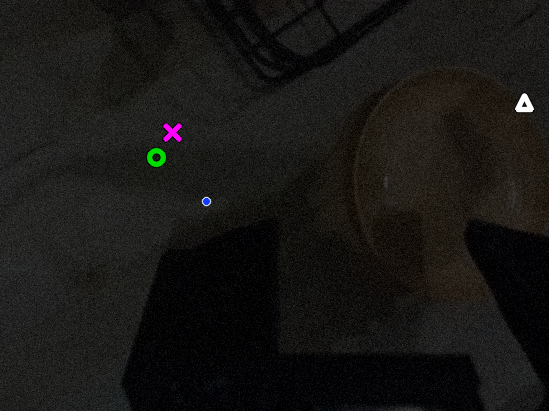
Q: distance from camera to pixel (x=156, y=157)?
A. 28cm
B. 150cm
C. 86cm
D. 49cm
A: A.
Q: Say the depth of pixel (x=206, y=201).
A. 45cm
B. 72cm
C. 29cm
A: C.
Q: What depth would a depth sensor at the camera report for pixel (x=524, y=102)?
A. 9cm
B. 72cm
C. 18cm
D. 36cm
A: D.
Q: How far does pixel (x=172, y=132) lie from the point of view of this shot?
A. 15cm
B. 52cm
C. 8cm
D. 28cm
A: D.
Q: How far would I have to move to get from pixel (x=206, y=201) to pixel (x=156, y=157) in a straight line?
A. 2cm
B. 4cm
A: B.
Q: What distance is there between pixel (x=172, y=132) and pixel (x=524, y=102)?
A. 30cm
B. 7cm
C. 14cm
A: A.
